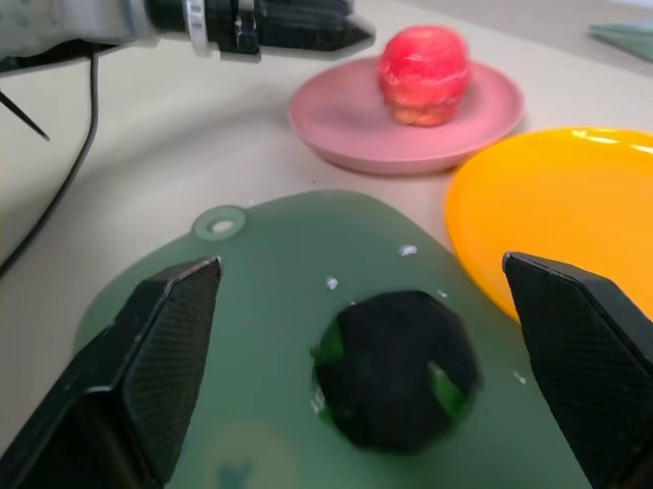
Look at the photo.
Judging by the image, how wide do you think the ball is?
0.061 m, roughly.
